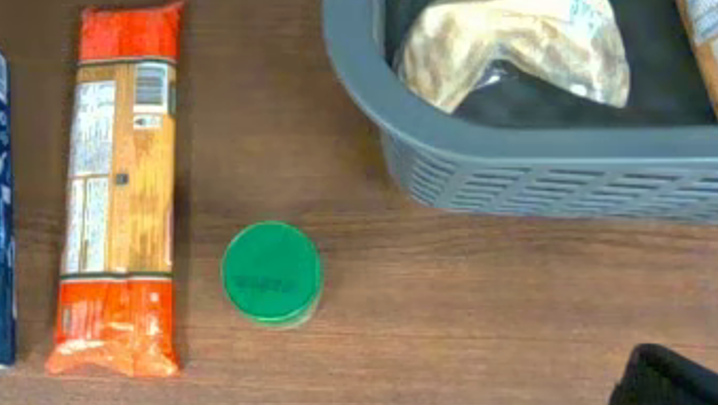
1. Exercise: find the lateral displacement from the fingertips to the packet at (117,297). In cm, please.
left by 11.0 cm
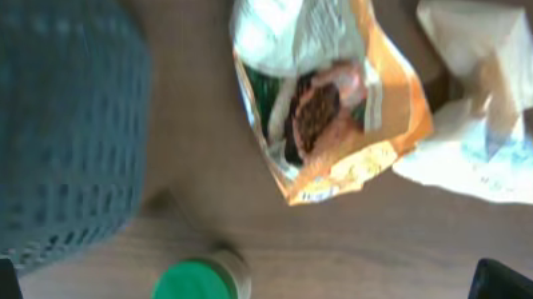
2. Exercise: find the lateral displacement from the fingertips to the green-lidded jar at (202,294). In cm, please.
left by 3.8 cm
